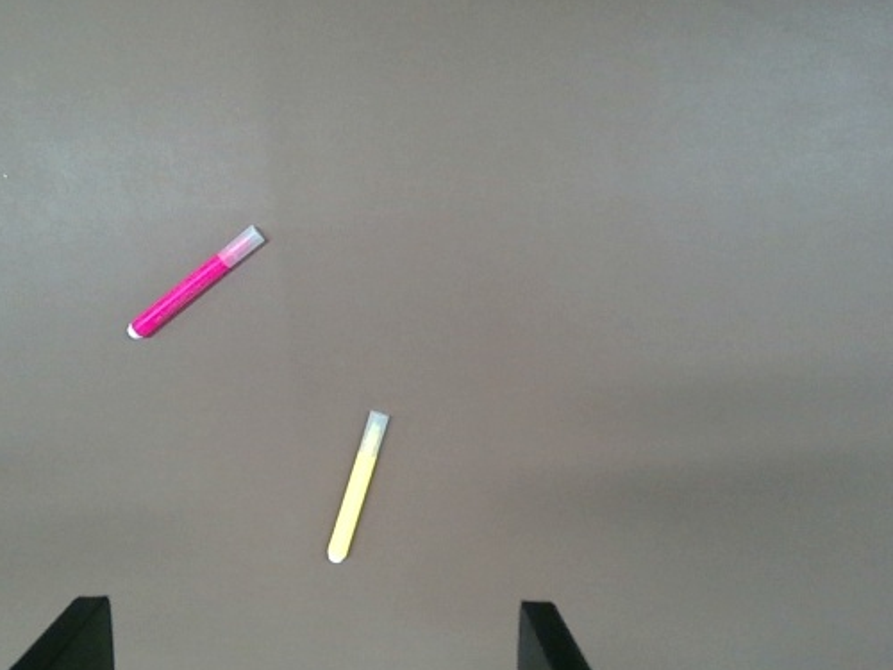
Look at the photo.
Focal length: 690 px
The end effector reaches the magenta pen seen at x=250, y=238 with its fingertips after moving 78mm to the left, 116mm up and 399mm forward.
